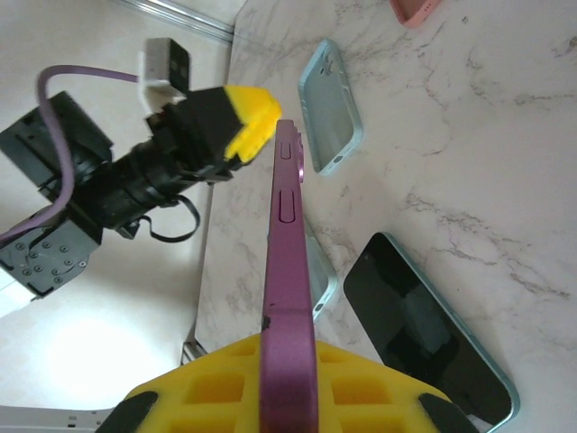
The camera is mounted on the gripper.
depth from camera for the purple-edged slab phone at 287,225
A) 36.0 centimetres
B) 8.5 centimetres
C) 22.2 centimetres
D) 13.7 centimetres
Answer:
B
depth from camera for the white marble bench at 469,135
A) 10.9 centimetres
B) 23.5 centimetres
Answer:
B
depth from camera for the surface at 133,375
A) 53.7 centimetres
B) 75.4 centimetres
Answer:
B
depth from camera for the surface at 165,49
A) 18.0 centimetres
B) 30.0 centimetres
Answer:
B
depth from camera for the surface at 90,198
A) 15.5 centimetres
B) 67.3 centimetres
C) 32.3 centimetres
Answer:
C
